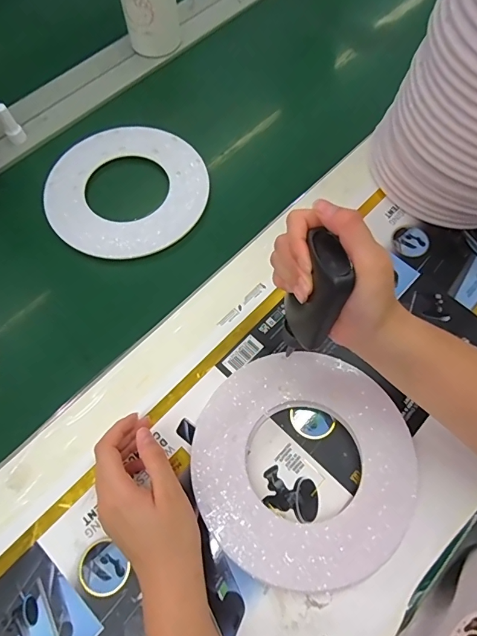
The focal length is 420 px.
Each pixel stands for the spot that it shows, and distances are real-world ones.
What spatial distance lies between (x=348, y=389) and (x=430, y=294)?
5.92 inches

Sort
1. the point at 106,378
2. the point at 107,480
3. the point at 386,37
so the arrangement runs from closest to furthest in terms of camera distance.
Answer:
1. the point at 107,480
2. the point at 106,378
3. the point at 386,37

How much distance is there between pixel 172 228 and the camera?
0.491m

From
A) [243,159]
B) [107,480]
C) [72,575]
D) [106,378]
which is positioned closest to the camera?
[107,480]

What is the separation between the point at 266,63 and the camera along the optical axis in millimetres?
602

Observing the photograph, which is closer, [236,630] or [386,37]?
[236,630]

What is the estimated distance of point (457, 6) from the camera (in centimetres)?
33.4

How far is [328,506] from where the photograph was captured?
0.374m

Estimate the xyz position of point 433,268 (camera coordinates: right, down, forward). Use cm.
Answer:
(21.7, -5.5, 46.8)

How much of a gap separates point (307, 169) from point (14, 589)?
0.600 metres

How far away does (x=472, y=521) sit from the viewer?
0.375 metres

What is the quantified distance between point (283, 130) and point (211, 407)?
406mm

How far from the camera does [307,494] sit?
0.378m

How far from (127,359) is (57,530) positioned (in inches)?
6.33

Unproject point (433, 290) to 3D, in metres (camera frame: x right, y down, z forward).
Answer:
(0.212, -0.030, 0.457)

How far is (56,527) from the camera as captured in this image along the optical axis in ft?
1.196

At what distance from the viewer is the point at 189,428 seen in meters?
0.402

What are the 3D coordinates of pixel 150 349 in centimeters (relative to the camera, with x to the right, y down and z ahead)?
(-9.0, 3.2, 42.9)

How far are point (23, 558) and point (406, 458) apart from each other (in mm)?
339

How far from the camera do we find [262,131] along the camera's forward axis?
567 mm

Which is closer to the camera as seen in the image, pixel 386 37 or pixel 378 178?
pixel 378 178

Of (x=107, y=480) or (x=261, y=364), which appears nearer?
(x=107, y=480)

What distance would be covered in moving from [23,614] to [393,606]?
30.3cm
